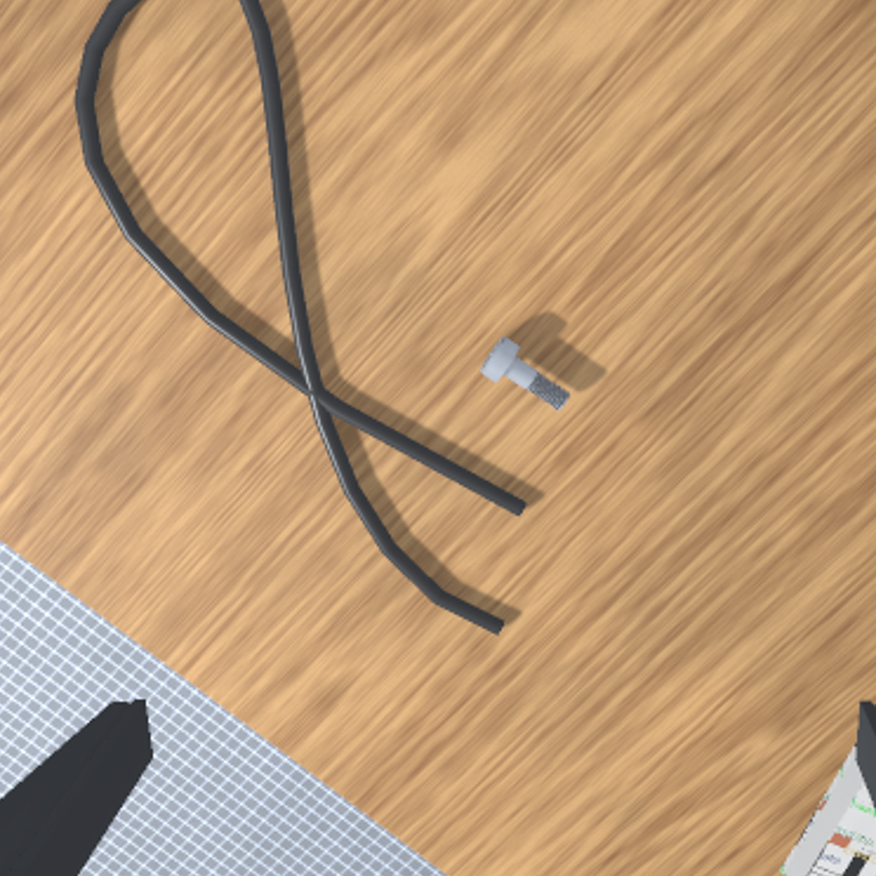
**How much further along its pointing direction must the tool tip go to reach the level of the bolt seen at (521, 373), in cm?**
22.6 centimeters

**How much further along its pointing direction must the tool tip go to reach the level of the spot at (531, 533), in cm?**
23.7 centimeters

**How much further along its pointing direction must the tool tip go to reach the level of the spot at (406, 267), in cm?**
23.8 centimeters

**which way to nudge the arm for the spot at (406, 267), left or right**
left

